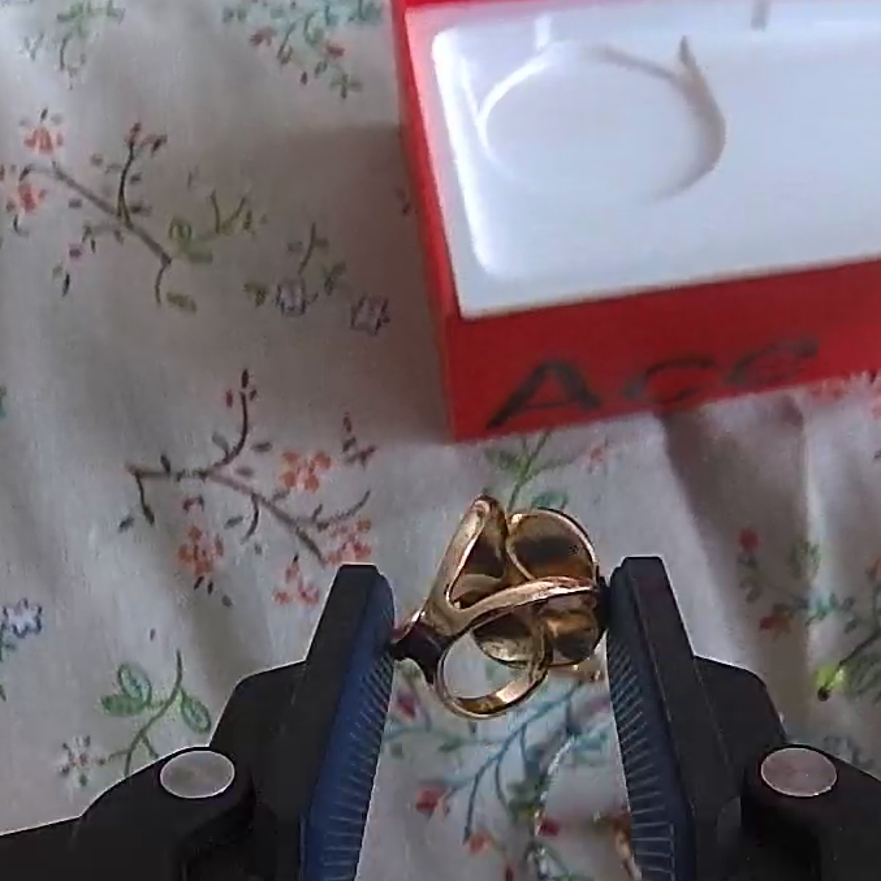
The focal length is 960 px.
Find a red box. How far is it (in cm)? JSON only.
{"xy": [849, 13], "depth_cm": 21.7}
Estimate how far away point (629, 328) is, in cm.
17.2
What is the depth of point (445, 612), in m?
0.11
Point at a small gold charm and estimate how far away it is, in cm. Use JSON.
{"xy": [517, 582], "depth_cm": 11.9}
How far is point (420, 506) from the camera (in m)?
0.20
